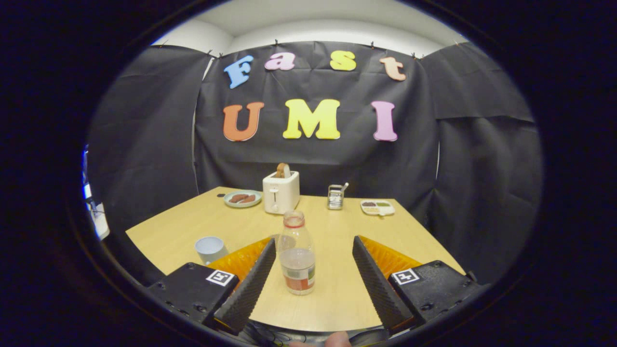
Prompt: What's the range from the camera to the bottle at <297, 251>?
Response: 21.3 cm.

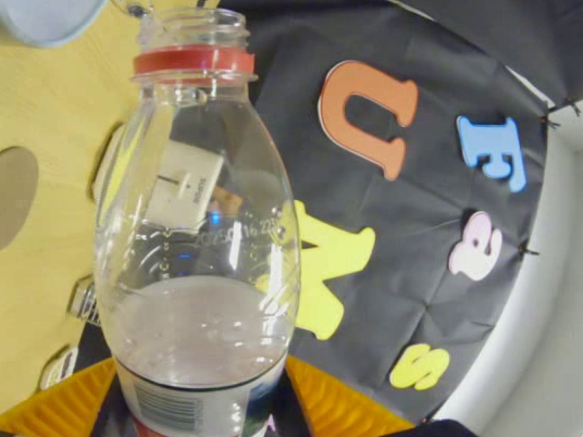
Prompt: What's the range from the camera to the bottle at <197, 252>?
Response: 8.4 cm.

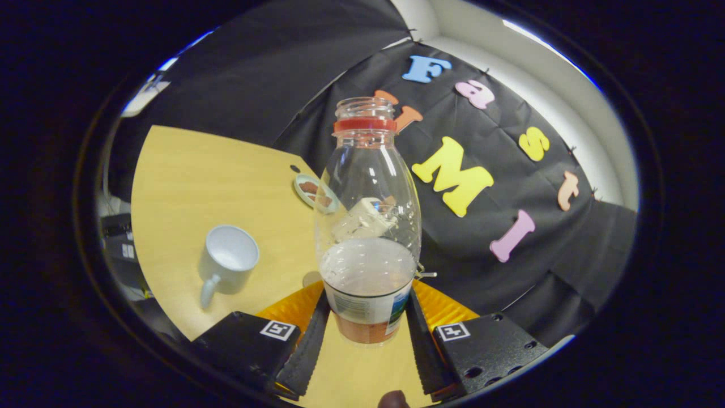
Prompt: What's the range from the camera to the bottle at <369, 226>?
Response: 8.5 cm.

